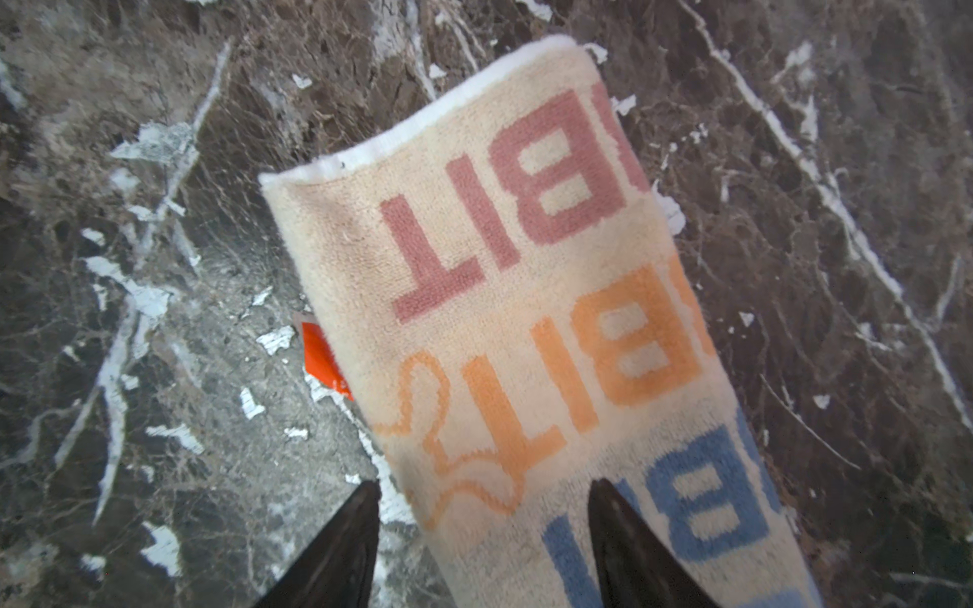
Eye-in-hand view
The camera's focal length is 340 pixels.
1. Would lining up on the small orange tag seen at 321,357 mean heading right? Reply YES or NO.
NO
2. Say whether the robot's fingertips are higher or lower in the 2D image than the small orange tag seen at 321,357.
Lower.
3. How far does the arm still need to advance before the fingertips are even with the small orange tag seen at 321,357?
Approx. 3.5 cm.
